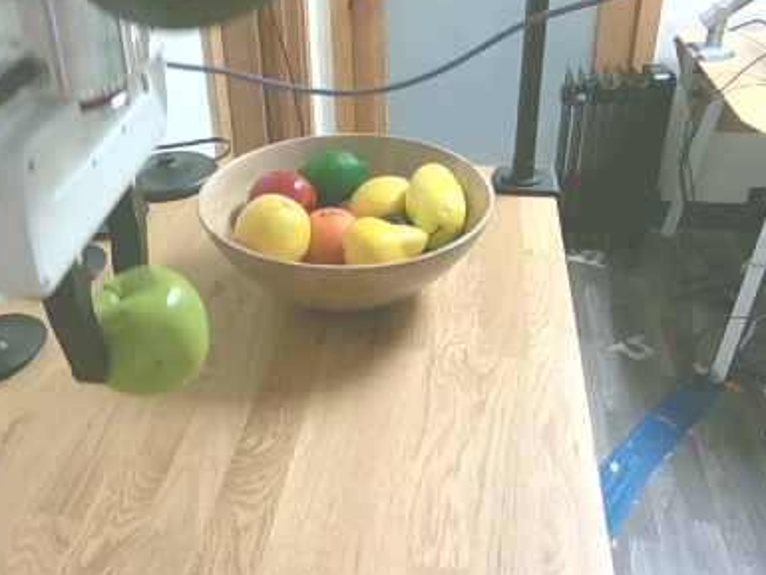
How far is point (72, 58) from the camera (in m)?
0.362
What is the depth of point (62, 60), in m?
0.361
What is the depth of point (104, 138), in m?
0.416
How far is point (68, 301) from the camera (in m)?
0.422
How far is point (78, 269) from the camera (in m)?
0.410
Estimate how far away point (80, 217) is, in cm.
39.2
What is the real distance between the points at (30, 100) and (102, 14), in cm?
5.2
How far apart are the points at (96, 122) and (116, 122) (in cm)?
2.3
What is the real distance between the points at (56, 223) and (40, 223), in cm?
1.6
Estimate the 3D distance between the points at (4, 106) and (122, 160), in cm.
10.2
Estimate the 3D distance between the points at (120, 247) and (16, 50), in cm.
16.9
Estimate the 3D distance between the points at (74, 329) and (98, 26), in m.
0.170
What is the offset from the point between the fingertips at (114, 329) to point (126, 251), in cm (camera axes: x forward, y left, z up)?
0.6, -0.6, 4.9
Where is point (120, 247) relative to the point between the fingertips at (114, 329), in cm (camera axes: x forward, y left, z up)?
0.5, -0.3, 5.1
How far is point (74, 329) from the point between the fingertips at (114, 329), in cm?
5.6
